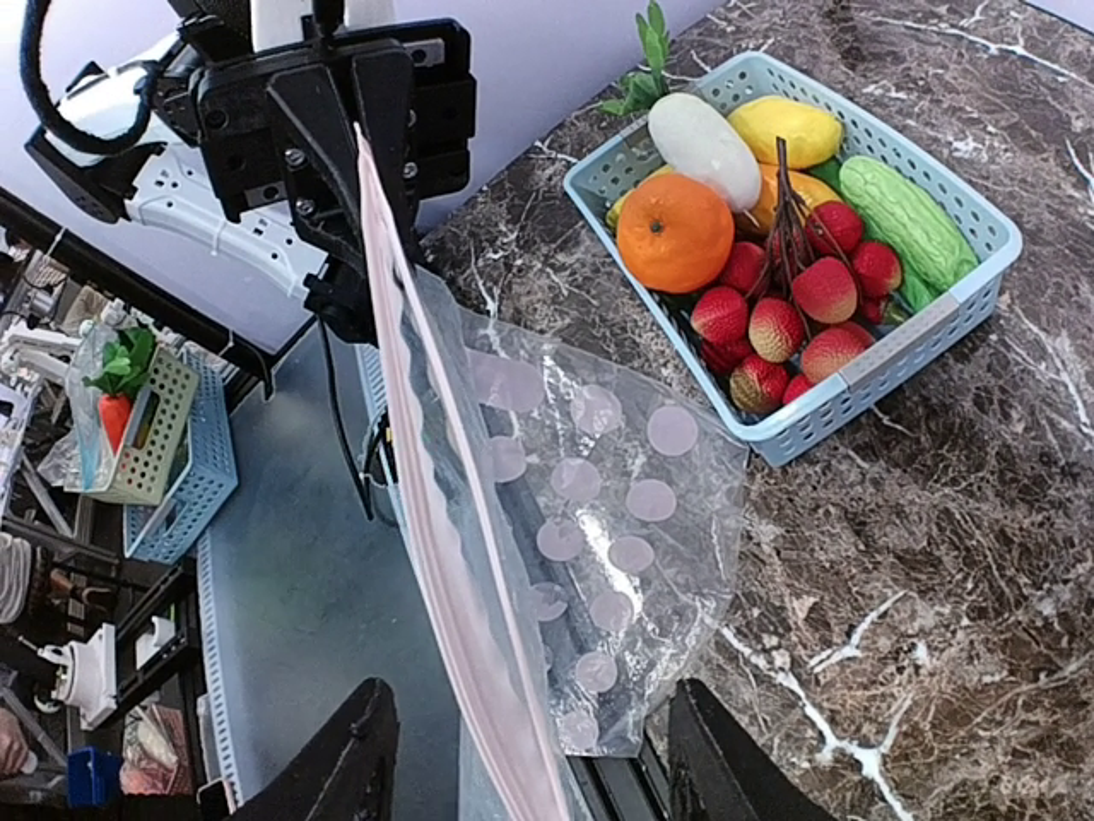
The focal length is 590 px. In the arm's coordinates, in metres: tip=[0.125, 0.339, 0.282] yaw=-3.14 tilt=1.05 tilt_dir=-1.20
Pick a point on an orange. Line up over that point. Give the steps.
Orange: pixel (674, 235)
Where the gripper would land: (778, 688)
Offset right in the picture ≈ 0.002 m
Offset up in the picture ≈ 0.241 m
Picture right, in the arm's axes = (cos(yaw), sin(yaw)) = (cos(-3.14), sin(-3.14)) = (-1.000, -0.002)
Picture up, in the arm's axes = (-sin(yaw), cos(yaw)) = (0.002, -1.000)
Move = offset right × picture right + offset up × picture up = 0.002 × (-1.000, -0.002) + 0.241 × (0.002, -1.000) = (-0.002, -0.241) m
New position = tip + move = (0.125, 0.339) + (-0.002, -0.241) = (0.123, 0.098) m
Length of the move = √((-0.002)² + (-0.241)²) = 0.241 m
Already lined up (within 0.02 m)? 0.241 ≥ 0.02, so no
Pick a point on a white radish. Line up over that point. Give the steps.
White radish: pixel (693, 135)
Where the gripper would land: (778, 688)
Offset right in the picture ≈ 0.029 m (as if seen from straight overhead; perspective puts the point's pixel left of the landing spot)
Offset up in the picture ≈ 0.346 m
Picture right, in the arm's axes = (cos(yaw), sin(yaw)) = (cos(-3.14), sin(-3.14)) = (-1.000, -0.002)
Picture up, in the arm's axes = (-sin(yaw), cos(yaw)) = (0.002, -1.000)
Move = offset right × picture right + offset up × picture up = 0.029 × (-1.000, -0.002) + 0.346 × (0.002, -1.000) = (-0.028, -0.346) m
New position = tip + move = (0.125, 0.339) + (-0.028, -0.346) = (0.097, -0.007) m
Length of the move = √((-0.028)² + (-0.346)²) = 0.347 m
Already lined up (within 0.02 m)? 0.347 ≥ 0.02, so no
